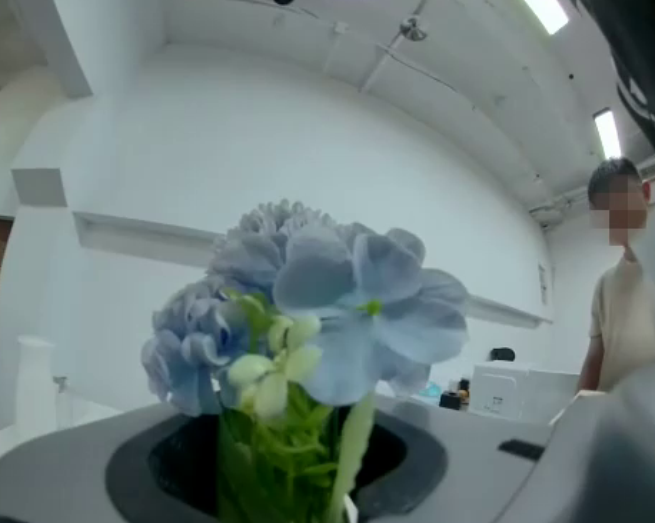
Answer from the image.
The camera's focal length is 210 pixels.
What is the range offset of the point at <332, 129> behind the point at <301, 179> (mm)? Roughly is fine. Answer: The point at <332, 129> is 224 millimeters farther back.
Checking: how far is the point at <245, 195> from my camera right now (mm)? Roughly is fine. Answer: 1001 millimeters from the camera.
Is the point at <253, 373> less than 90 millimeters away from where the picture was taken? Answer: yes
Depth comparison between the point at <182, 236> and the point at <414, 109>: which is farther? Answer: The point at <414, 109> is the more distant one.
